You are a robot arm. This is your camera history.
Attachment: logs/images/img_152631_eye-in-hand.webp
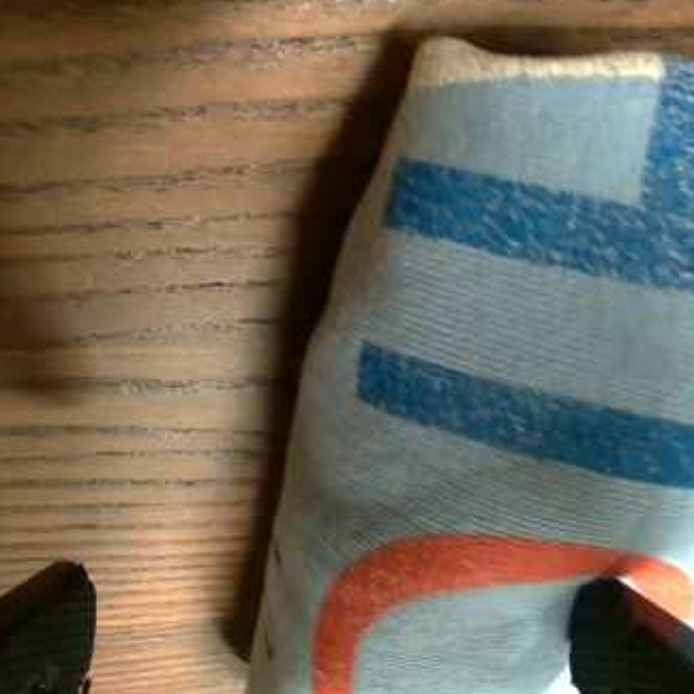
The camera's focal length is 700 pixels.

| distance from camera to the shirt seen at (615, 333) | 8.3 centimeters |
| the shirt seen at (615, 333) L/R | right |
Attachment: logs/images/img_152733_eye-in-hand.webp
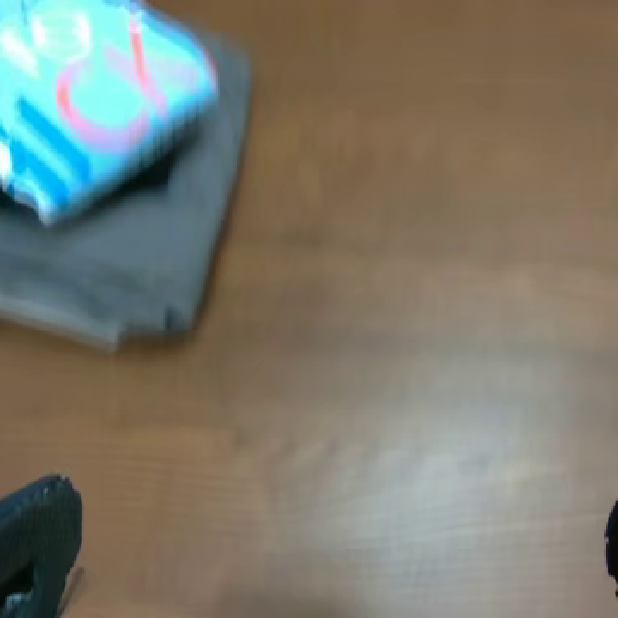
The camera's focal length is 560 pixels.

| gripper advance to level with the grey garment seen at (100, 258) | 29.0 centimeters |
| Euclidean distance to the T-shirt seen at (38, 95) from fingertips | 36.5 centimeters |
